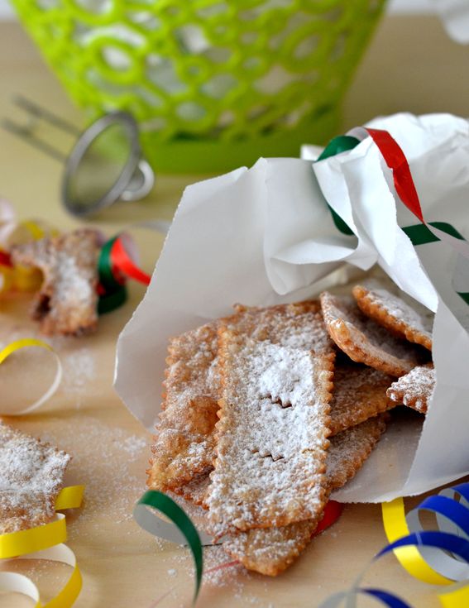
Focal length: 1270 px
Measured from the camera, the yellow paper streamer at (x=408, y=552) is 50.7 cm away.
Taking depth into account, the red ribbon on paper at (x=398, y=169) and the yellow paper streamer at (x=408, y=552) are 17.5 cm apart.
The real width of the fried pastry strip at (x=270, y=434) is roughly 4.6 cm.
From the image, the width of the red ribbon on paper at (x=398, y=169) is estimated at 0.8 cm.
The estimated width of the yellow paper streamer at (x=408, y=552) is 0.9 cm.
